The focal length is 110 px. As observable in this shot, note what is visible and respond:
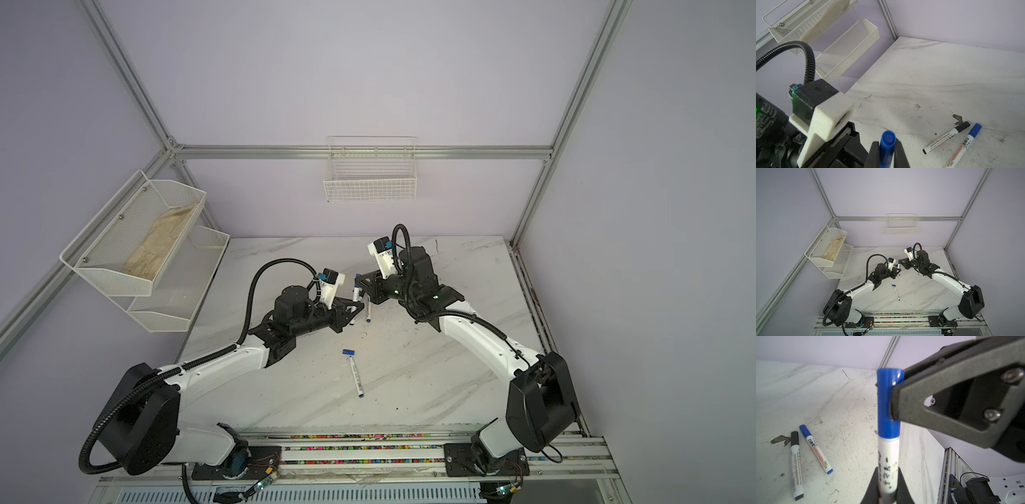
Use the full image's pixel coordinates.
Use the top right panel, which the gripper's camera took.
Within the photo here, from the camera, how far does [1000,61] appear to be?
1.177ft

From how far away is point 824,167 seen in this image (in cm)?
11.5

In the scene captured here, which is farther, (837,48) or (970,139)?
(837,48)

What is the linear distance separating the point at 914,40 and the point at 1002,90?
43.6cm

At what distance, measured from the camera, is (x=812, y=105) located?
0.087 m

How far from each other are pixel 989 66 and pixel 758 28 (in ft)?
2.692

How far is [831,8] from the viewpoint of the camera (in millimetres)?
385

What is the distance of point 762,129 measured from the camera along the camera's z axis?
12.0 centimetres

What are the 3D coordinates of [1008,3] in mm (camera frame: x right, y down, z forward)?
(304, -195, 301)

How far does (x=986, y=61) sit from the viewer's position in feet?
1.239

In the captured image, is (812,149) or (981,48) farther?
(981,48)

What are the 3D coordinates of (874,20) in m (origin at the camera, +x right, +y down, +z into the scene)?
(-0.094, -0.350, 0.645)

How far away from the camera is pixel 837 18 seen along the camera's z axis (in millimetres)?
428

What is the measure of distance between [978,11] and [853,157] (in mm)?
488

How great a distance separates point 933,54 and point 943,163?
1.267 feet

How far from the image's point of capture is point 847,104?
0.102 m

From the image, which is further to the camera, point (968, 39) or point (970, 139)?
point (968, 39)
